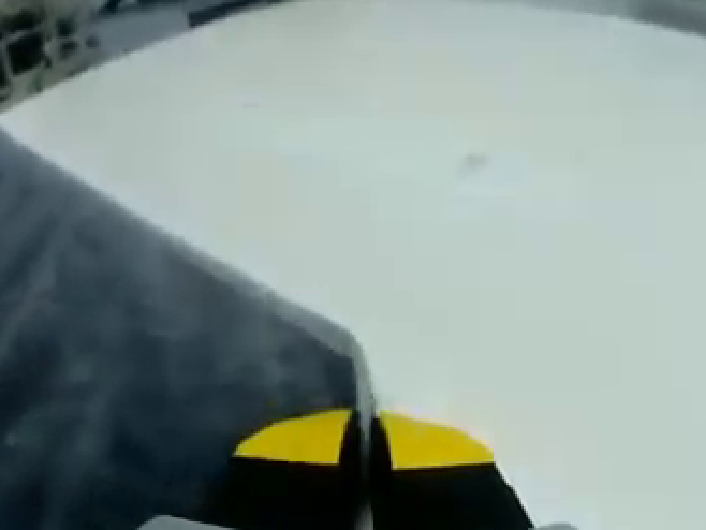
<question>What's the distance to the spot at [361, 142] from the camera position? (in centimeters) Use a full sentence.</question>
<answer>The distance from the camera to the spot at [361, 142] comes out to 27.0 centimeters.</answer>
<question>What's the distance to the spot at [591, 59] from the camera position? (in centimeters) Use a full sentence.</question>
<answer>The distance from the camera to the spot at [591, 59] comes out to 38.0 centimeters.</answer>
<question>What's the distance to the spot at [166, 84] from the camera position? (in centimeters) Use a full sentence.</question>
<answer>The distance from the camera to the spot at [166, 84] comes out to 44.3 centimeters.</answer>
